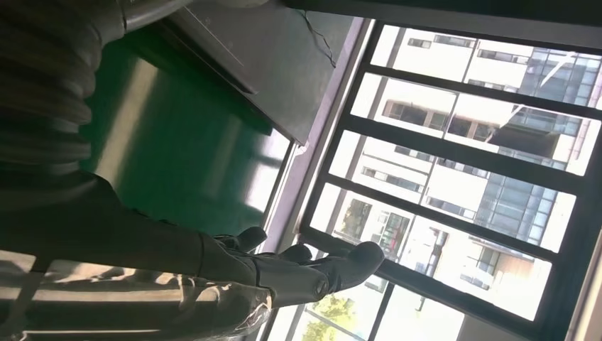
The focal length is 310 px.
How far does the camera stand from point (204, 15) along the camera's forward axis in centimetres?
34.7

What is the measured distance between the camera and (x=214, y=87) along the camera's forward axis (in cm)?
47.9

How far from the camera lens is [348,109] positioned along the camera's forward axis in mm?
2240

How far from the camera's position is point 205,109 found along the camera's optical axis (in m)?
0.477

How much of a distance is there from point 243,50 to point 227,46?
32 mm

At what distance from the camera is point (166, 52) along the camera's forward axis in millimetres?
383

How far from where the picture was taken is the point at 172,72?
40.1cm

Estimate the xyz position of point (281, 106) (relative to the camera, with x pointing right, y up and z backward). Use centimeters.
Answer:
(-3.7, 13.8, -61.7)

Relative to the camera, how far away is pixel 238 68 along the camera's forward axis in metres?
0.431

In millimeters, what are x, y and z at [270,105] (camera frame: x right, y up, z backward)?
(-57, 131, -581)

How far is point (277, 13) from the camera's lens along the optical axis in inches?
18.18

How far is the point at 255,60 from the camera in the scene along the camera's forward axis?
17.98 inches

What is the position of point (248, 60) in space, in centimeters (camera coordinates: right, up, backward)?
(-7.4, 16.5, -44.1)
